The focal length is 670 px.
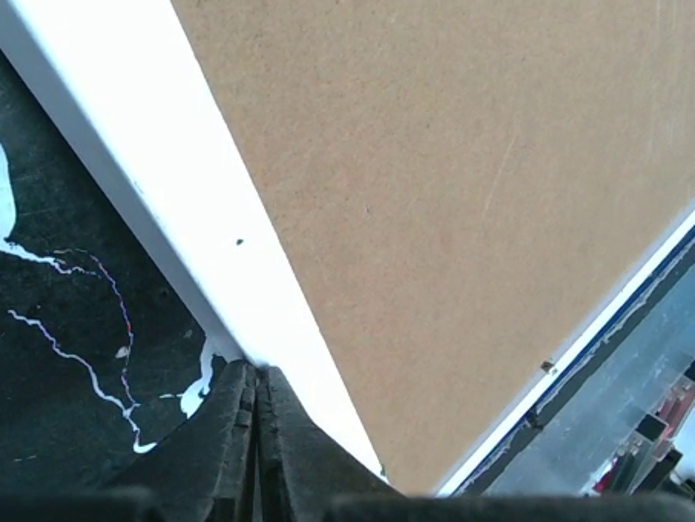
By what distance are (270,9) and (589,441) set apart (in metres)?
0.65

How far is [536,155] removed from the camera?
234 millimetres

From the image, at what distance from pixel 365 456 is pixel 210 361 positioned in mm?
91

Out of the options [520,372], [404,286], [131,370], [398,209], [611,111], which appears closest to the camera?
[131,370]

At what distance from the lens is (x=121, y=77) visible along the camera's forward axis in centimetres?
10.0

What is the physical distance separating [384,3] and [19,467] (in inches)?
5.04

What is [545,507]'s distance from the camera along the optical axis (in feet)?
0.11

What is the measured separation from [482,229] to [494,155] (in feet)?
0.09

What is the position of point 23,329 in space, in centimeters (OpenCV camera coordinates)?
(-6.3, 1.3, 12.3)

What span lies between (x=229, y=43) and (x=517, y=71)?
0.10 m

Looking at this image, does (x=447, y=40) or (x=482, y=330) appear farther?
(x=482, y=330)

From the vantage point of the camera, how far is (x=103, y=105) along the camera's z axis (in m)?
0.10

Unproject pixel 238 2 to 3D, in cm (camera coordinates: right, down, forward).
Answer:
(-1.9, -4.4, 11.4)

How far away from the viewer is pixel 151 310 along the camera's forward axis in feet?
0.48

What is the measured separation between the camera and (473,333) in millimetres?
268

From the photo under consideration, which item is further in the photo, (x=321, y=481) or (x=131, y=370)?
(x=131, y=370)

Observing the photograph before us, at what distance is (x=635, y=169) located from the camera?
1.052 ft

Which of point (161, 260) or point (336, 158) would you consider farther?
point (336, 158)

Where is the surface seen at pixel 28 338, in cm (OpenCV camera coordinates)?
(-6.3, 1.5, 12.5)

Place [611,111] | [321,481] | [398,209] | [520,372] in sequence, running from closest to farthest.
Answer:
[321,481], [398,209], [611,111], [520,372]

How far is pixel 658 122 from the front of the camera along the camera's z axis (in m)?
0.31

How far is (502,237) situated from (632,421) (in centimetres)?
66.8

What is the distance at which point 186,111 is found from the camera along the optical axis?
0.373ft
